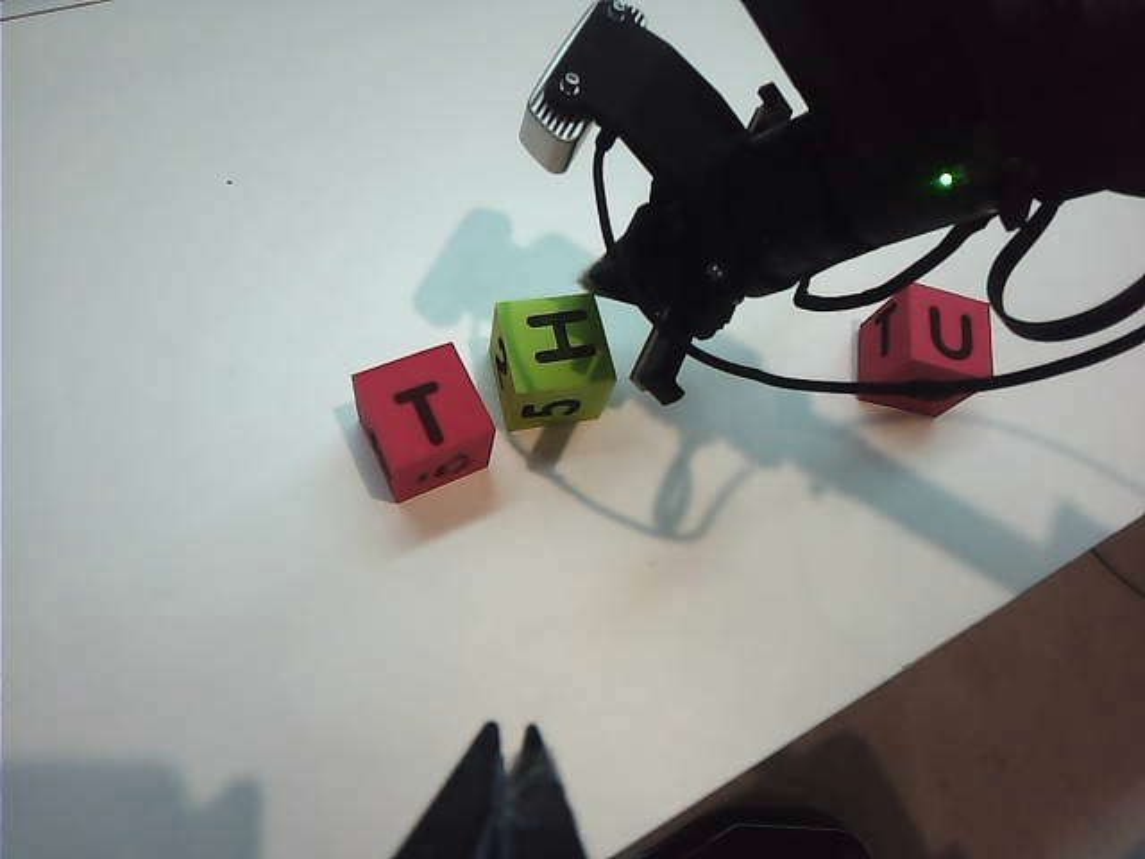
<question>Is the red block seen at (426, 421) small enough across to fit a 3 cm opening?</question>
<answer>Nope.</answer>
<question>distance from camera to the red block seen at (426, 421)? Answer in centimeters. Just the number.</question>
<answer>37.1</answer>
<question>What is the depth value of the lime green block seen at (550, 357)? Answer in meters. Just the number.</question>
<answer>0.396</answer>
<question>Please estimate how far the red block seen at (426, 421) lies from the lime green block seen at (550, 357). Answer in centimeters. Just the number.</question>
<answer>6.8</answer>
